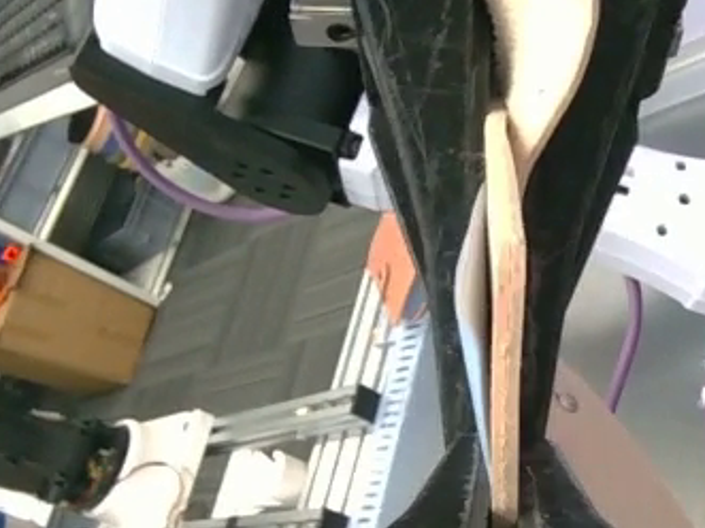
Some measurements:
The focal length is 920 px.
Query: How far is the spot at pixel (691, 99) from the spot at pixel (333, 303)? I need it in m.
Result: That's roughly 2.07 metres.
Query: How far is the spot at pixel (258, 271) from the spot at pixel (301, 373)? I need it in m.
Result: That's roughly 0.66 metres.
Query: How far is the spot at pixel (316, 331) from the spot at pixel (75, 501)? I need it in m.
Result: That's roughly 1.78 metres.
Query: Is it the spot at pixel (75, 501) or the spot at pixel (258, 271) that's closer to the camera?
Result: The closer one is the spot at pixel (75, 501).
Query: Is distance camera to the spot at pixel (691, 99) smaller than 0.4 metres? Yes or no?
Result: no
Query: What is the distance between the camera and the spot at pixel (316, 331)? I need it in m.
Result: Roughly 2.75 metres.
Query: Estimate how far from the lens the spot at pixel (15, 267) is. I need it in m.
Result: It's 3.58 metres away.
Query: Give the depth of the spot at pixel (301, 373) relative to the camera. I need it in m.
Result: 2.69 metres, roughly.
